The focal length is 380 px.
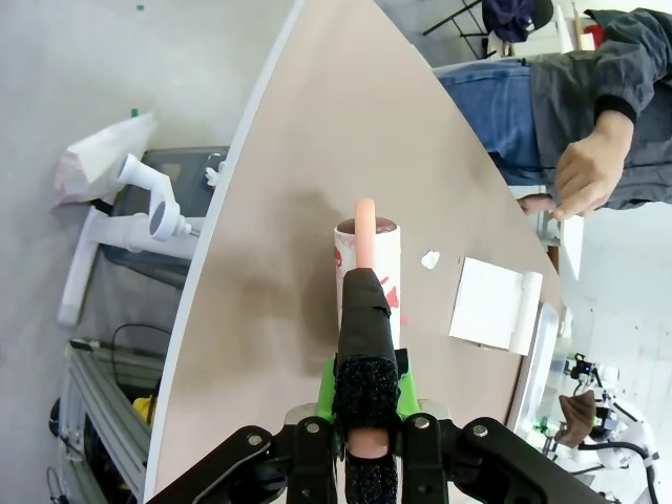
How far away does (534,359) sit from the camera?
0.878m

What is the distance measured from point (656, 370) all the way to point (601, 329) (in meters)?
0.763

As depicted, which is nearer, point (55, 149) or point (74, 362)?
point (74, 362)

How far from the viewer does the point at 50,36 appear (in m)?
0.652

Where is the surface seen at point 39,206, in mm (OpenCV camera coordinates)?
(-719, -124, 721)

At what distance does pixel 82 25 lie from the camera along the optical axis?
71.3 cm

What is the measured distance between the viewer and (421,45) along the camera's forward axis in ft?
6.745

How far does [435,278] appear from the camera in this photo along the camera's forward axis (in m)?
0.411

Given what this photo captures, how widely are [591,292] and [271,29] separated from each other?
3.702 metres

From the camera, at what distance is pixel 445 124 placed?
1.338 feet

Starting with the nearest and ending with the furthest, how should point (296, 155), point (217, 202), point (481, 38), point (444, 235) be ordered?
point (217, 202), point (296, 155), point (444, 235), point (481, 38)

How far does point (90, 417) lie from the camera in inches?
20.97

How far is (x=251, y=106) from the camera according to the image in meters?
0.228

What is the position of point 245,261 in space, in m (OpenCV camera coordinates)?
(-0.056, 0.003, 0.230)

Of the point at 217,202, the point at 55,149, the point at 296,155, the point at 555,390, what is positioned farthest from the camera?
the point at 555,390

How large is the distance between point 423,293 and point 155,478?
30.6 centimetres

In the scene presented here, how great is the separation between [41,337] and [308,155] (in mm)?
902

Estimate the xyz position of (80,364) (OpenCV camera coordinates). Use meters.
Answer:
(-0.531, 0.224, 0.646)

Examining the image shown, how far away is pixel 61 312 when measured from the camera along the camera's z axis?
2.539ft

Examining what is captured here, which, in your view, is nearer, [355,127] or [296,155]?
[296,155]

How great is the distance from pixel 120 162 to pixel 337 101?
0.694m

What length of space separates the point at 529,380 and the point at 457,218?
66.6cm

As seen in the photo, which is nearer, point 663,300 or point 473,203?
point 473,203
